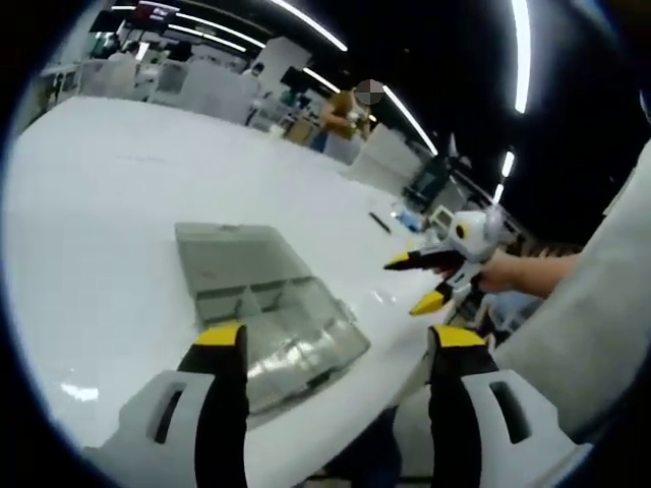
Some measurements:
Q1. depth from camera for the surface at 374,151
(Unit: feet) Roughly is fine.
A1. 4 ft

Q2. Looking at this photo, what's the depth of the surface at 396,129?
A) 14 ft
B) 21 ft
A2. A

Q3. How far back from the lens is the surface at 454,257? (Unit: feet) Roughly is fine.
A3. 1 ft

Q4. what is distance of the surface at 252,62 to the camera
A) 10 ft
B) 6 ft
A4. A

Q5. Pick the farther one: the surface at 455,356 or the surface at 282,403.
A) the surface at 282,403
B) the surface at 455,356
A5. A

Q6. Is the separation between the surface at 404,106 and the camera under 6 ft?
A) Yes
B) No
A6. B

